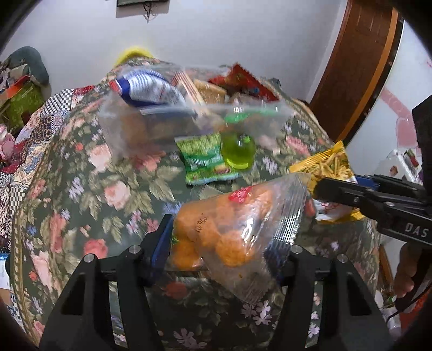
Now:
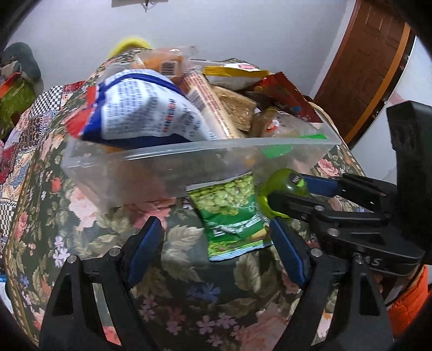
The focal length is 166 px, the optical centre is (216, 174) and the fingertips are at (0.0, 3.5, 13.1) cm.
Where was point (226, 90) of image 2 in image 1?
[203, 83]
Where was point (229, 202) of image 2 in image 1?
[202, 147]
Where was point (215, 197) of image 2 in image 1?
[193, 144]
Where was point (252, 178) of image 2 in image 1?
[220, 136]
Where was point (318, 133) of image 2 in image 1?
[272, 107]
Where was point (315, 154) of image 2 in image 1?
[273, 125]
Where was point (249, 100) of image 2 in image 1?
[220, 89]
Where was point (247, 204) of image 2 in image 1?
[214, 149]
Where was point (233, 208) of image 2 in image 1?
[204, 151]
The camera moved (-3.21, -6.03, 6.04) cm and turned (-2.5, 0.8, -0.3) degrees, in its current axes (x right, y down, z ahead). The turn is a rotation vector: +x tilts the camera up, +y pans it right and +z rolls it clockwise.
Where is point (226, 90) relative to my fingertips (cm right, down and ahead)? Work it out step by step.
Same point in image 1: (203, 83)
Lens distortion: too large to triangulate
Depth by eye: about 15.7 cm
Right of the camera: about 1.0 cm
Down from the camera: about -8.7 cm
From the fingertips = (right, down, depth) - fingertips = (1.0, -8.7, 15.7) - (0.0, 3.5, 13.1) = (1.0, -12.2, 2.6) cm
Is that point where the fingertips would close? no
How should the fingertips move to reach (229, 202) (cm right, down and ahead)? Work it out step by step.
Same point in image 1: (202, 147)
Lens distortion: small
Corrected for the turn = (202, 147) rotated by (2.5, -0.8, 0.3) degrees = (200, 139)
Disparity in y = 139 - 202 = -63 px
Pixels from centre = 139 - 174 = -35 px
Depth = (focal length * move down - pixels from centre * move ahead) / disparity = (166 * (-6.03) - (-35) * 6.04) / (-63) = (-1000.98 - (-211.4)) / (-63) = -789.58 / (-63) = 12.5 cm
Right of the camera = (x - centre x) * depth / focal length = (229 - 216) * 12.5 / 166 = 1.0 cm
Down from the camera = (y - centre y) * depth / focal length = (202 - 174) * 12.5 / 166 = 2.1 cm
From the fingertips = (right, down, depth) - fingertips = (1.0, 2.1, 12.5) - (0.0, 3.5, 13.1) = (1.0, -1.4, -0.6) cm
Is that point where the fingertips would close? maybe
